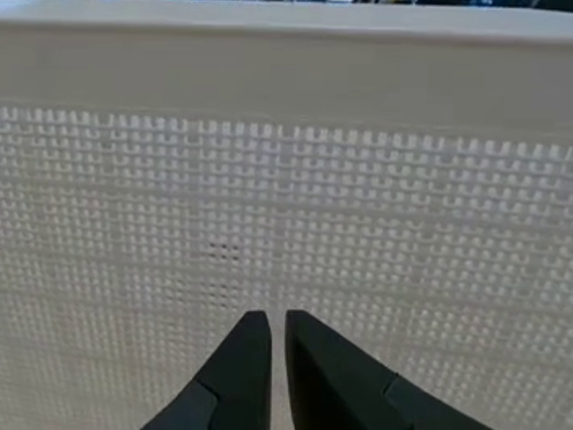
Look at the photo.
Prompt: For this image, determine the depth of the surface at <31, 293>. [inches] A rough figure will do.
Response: It's roughly 7 in from the lens.

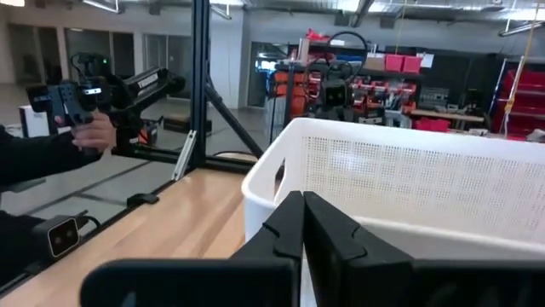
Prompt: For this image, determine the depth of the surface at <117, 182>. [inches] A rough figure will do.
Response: It's roughly 101 in from the lens.

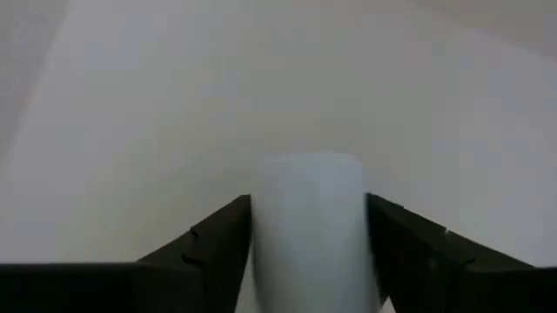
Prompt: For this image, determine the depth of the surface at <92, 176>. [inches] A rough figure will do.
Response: It's roughly 5 in from the lens.

